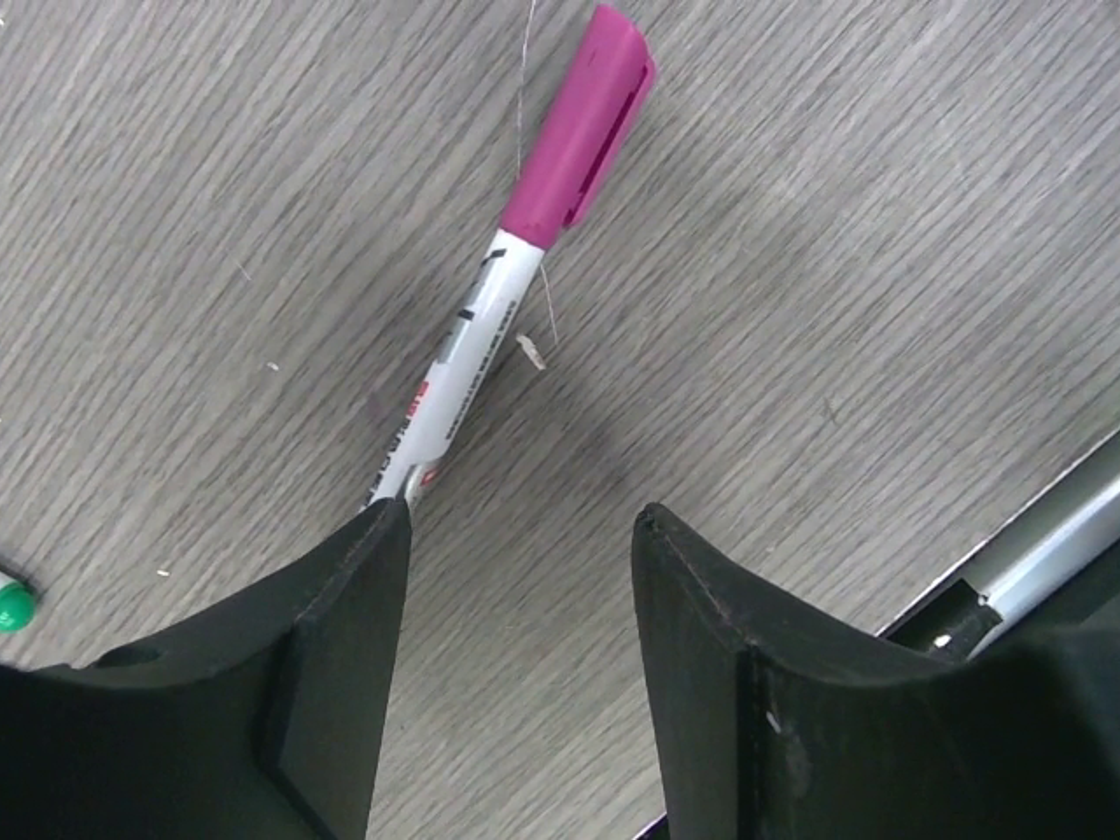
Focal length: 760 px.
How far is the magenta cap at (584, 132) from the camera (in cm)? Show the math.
Actual span ≈ 1.4 cm
Endpoints: (548, 115), (618, 148)
Span in the image = √((618 − 548)² + (148 − 115)²) = 77 px
Distance = focal length × actual span / span in the image = 760 × 1.4 / 77 = 13.8 cm
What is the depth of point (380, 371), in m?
0.159
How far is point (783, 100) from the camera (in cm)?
14.1
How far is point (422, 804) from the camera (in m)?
0.182
